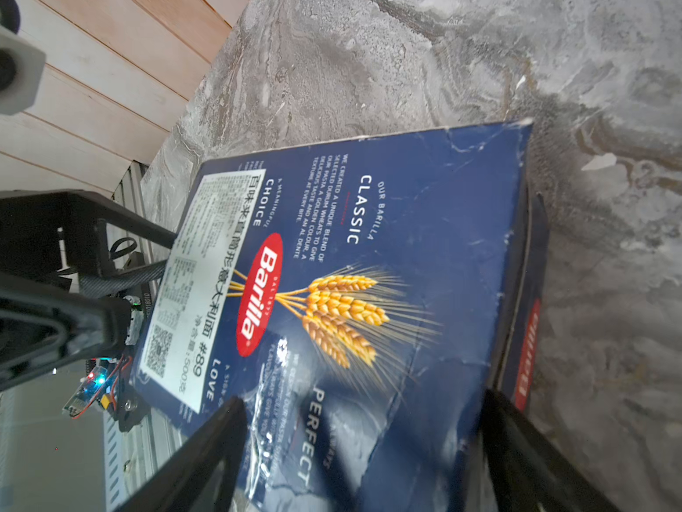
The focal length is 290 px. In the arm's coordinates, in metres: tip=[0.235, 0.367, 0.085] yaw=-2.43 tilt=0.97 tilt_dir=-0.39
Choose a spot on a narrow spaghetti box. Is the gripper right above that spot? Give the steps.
Narrow spaghetti box: pixel (342, 306)
Spot straight below the gripper: (355, 411)
Error right in the picture ≈ -0.006 m
Error up in the picture ≈ 0.031 m
Picture right, in the arm's axes = (cos(yaw), sin(yaw)) = (cos(-2.43), sin(-2.43)) = (-0.757, -0.653)
Picture up, in the arm's axes = (-sin(yaw), cos(yaw)) = (0.653, -0.757)
Move = error right × picture right + error up × picture up = -0.006 × (-0.757, -0.653) + 0.031 × (0.653, -0.757) = (0.025, -0.020) m
Target = tip + move = (0.235, 0.367) + (0.025, -0.020) = (0.260, 0.347) m
Distance to move = √(0.025² + (-0.020)²) = 0.032 m
Lined up (within 0.02 m)? 0.032 ≥ 0.02, so no
